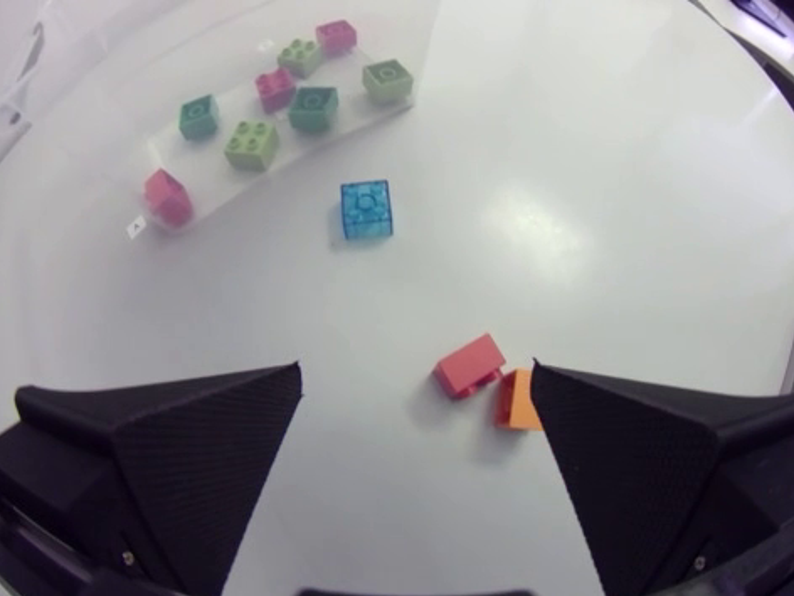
<question>From this vantage point, how far off is the blue brick at pixel [365, 196] (m)?</question>
<answer>0.241 m.</answer>
<question>How wide is the blue brick at pixel [365, 196] where the fingers would close on it (m)?</question>
<answer>0.031 m.</answer>
